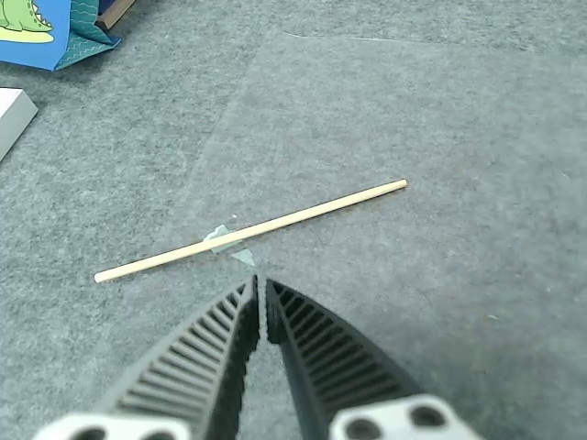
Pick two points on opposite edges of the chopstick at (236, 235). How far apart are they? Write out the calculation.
Actual size ≈ 19.3 cm
Edges: (95, 279), (406, 184)
Apparent size = √((406 - 95)² + (279 - 184)²) = 325 px
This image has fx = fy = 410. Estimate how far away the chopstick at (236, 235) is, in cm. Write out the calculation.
Depth = focal length · actual size / apparent size = 410 · 19.3 / 325 = 24.3 cm
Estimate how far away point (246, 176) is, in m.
0.274
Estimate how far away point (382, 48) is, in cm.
33.3
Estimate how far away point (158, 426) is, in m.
0.073
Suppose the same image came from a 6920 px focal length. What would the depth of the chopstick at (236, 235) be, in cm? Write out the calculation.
Depth = focal length · actual size / apparent size = 6920 · 19.3 / 325 = 410.9 cm
